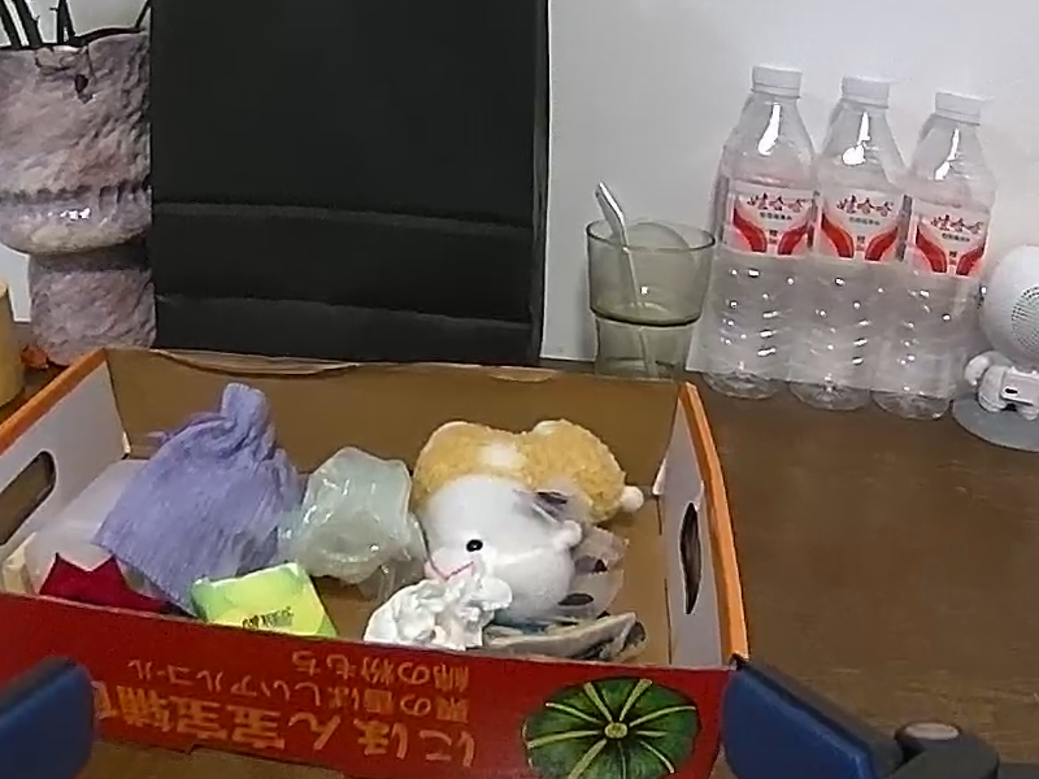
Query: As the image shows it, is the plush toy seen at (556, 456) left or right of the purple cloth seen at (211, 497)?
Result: right
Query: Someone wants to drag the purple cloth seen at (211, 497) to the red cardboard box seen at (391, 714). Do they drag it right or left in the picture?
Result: right
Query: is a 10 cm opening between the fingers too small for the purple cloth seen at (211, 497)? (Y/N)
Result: N
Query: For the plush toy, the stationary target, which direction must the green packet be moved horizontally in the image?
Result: right
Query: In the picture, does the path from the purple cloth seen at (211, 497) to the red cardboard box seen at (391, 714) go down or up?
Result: down
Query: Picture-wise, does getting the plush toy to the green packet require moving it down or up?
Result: down
